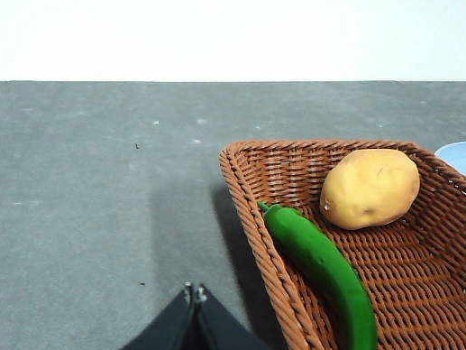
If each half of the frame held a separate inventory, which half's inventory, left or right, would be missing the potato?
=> left
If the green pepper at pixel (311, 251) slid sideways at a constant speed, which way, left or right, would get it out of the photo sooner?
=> right
